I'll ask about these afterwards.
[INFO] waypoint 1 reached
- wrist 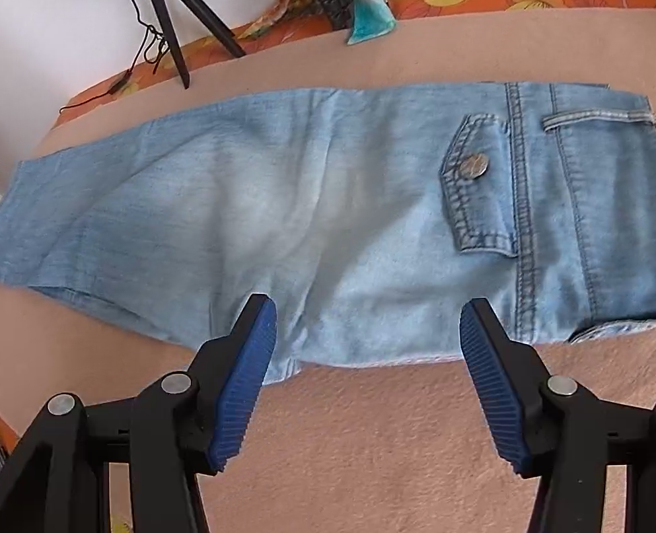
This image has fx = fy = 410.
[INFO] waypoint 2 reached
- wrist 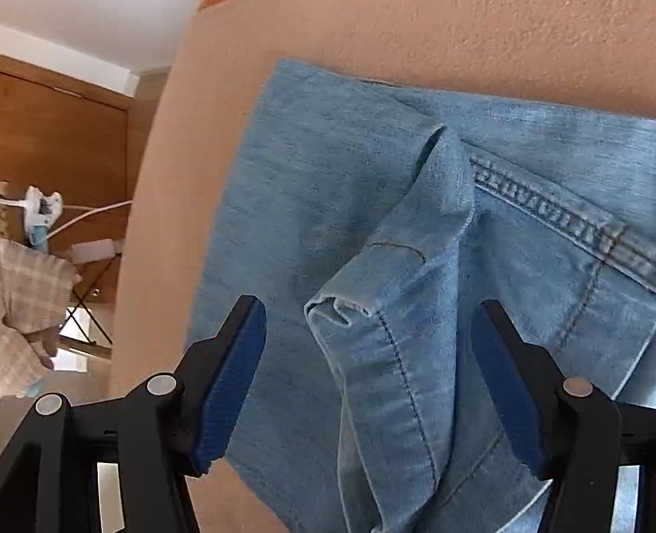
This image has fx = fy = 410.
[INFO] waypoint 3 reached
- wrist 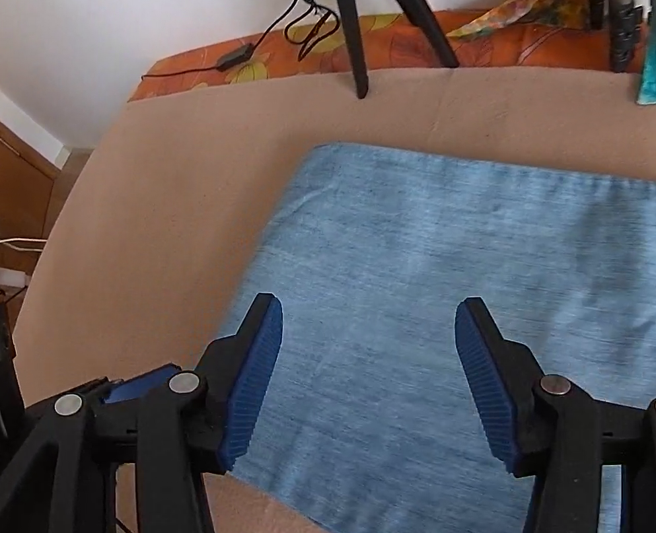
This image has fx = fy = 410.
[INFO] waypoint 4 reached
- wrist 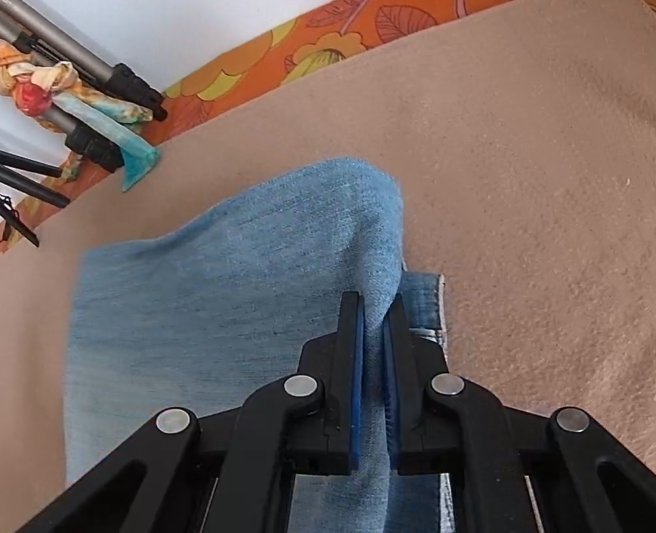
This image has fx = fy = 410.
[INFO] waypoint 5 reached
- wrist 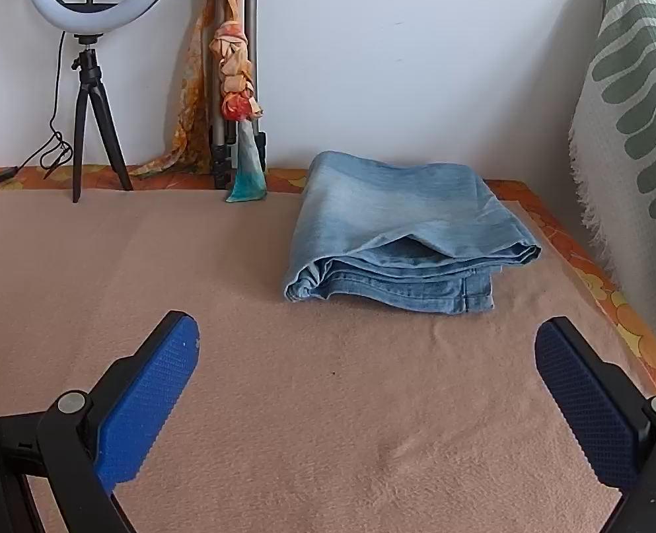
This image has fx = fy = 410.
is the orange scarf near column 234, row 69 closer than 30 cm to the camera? no
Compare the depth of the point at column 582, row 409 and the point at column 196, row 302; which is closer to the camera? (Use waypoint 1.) the point at column 582, row 409
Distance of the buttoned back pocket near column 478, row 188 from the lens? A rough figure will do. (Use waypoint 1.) approximately 24 cm
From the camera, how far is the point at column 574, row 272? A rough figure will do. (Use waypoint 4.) approximately 14 cm
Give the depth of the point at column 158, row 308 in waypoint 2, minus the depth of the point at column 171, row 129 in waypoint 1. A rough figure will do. -10 cm
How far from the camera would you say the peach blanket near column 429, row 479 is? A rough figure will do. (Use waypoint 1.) approximately 20 cm
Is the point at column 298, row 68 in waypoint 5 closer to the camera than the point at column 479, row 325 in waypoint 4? no
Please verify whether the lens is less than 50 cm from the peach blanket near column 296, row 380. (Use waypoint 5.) yes
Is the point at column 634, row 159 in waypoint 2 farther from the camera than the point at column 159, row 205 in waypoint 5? no
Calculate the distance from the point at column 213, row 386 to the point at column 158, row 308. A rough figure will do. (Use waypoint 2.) approximately 29 cm
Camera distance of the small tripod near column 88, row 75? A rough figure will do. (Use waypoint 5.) approximately 42 cm
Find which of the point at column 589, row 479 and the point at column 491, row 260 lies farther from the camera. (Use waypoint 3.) the point at column 491, row 260
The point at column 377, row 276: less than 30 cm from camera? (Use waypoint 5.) no
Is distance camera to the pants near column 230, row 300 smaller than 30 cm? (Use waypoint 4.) yes
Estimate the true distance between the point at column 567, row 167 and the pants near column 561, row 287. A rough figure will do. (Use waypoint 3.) approximately 8 cm
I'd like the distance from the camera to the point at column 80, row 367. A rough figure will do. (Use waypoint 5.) approximately 29 cm
